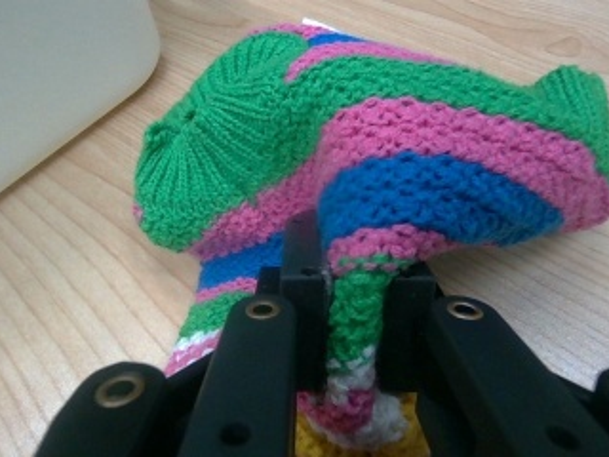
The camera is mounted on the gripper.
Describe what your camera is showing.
A black gripper is pinching a green, pink and blue striped knitted item on a light wood-grain surface, with part of a pale smooth object at the upper left.
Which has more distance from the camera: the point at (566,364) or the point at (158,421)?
The point at (566,364).
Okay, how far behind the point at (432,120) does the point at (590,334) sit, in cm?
3.9 centimeters.
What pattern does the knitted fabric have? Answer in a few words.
Multicoloured stripes
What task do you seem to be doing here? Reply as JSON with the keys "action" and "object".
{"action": "gripping", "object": "knitted item"}
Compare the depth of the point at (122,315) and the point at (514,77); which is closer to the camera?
The point at (122,315).
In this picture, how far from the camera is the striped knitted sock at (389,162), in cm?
7.3 centimeters.
